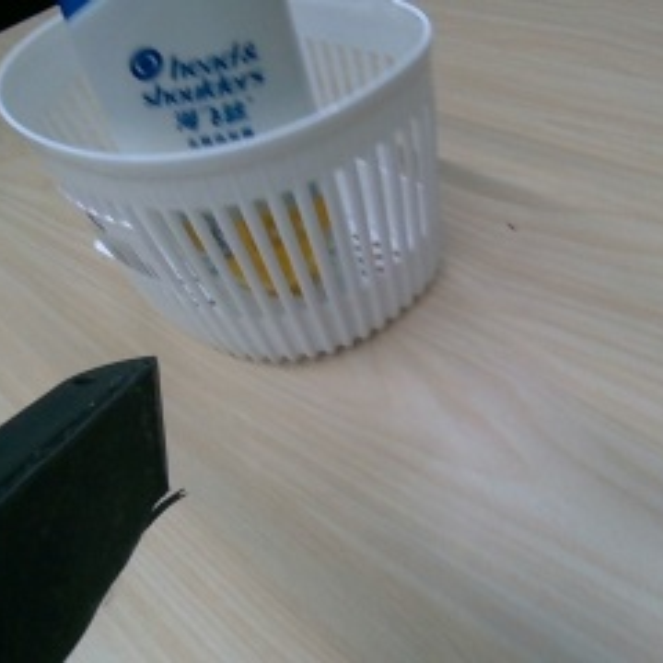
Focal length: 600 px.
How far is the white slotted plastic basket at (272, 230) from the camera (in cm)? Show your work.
Actual size ≈ 12.2 cm
Edge pixels: (66, 196), (436, 170)
Size in the image = √((436 − 66)² + (196 − 170)²) = 371 px
Distance = focal length × actual size ÷ size in the image = 600 × 12.2 ÷ 371 = 19.7 cm
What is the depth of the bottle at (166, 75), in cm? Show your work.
Actual size ≈ 5.7 cm
Edge pixels: (87, 75), (305, 75)
Size in the image = 305 − 87 = 218 px
Distance = focal length × actual size ÷ size in the image = 600 × 5.7 ÷ 218 = 15.7 cm
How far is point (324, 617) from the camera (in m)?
0.18
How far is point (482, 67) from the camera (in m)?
0.36
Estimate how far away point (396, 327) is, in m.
0.24
